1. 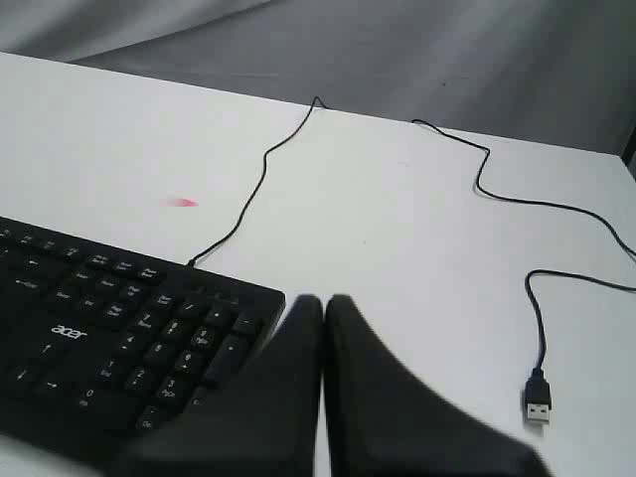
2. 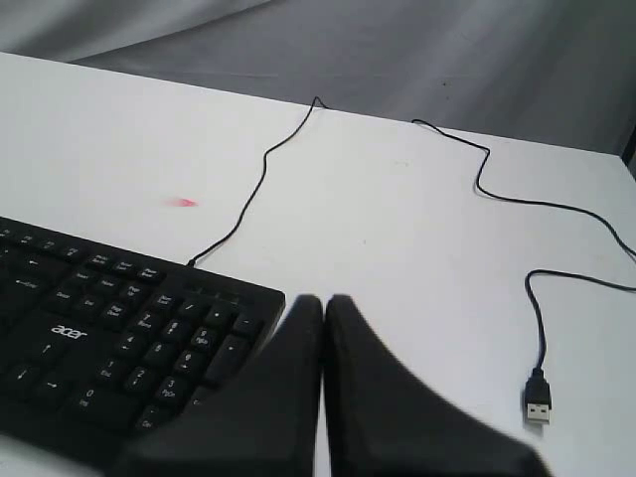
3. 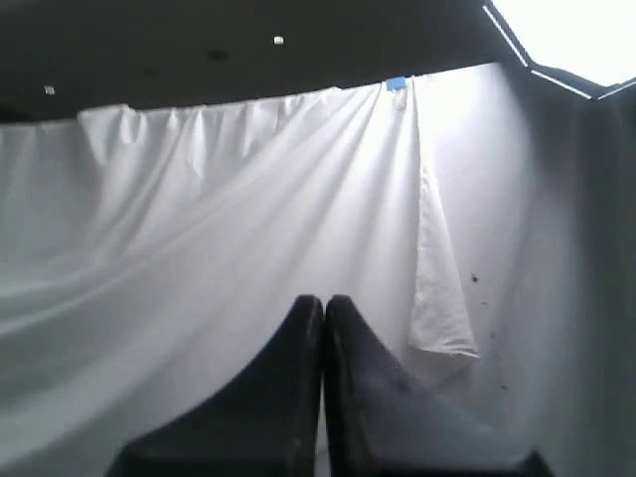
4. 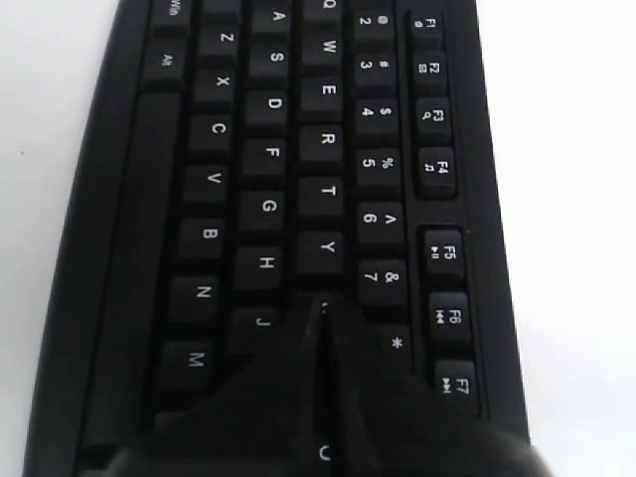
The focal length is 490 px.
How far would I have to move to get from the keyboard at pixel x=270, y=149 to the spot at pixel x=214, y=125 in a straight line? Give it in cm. About 2.2 cm apart.
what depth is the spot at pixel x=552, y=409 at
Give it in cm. The spot at pixel x=552, y=409 sits about 15.3 cm away.
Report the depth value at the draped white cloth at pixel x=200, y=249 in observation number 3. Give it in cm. It's 132.6 cm away.
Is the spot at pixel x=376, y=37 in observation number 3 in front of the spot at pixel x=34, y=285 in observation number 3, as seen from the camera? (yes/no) no
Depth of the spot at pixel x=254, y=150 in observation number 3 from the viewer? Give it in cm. It's roughly 140.8 cm from the lens.
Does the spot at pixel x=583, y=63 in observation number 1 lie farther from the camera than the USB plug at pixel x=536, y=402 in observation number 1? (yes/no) yes
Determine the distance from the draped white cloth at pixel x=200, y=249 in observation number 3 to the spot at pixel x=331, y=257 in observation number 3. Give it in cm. Somewhere around 35.8 cm.
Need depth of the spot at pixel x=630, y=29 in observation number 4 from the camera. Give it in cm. The spot at pixel x=630, y=29 in observation number 4 sits about 19.7 cm away.
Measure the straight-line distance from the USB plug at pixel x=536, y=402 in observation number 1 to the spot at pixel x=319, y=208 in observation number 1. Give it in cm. 25.1 cm or so.
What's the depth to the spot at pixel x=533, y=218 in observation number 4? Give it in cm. About 17.3 cm from the camera.
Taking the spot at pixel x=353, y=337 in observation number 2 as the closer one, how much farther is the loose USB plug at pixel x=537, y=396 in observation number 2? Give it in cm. My estimate is 22.3 cm.
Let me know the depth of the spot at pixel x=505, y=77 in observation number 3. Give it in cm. It's roughly 131.7 cm from the lens.
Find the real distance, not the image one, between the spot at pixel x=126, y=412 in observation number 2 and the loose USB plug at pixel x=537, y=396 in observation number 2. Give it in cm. Around 24.7 cm, point to point.
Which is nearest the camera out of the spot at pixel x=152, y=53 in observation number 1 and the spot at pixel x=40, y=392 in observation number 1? The closer one is the spot at pixel x=40, y=392 in observation number 1.
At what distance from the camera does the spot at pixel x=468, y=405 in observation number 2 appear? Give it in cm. The spot at pixel x=468, y=405 in observation number 2 sits about 31.3 cm away.
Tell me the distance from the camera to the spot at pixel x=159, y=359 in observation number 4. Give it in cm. It's roughly 14.5 cm from the lens.
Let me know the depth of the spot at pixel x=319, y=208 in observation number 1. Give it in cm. 48.1 cm from the camera.
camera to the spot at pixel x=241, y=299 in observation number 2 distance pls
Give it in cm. Roughly 33.2 cm.
